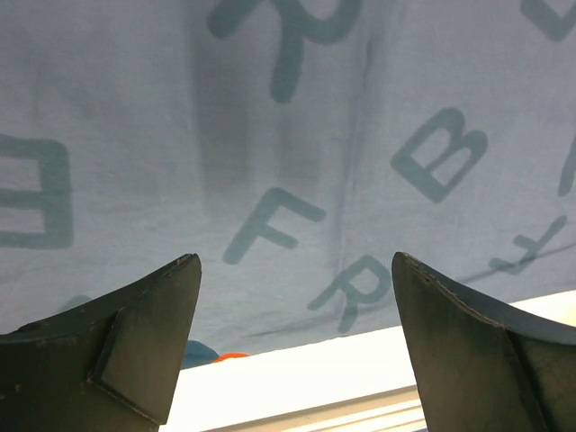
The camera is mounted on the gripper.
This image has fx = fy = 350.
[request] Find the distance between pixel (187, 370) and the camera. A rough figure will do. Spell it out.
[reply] Twenty-five centimetres
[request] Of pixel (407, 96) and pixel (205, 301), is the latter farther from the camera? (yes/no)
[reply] Yes
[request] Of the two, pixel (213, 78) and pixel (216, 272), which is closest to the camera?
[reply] Pixel (213, 78)
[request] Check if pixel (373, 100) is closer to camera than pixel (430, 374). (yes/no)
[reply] No
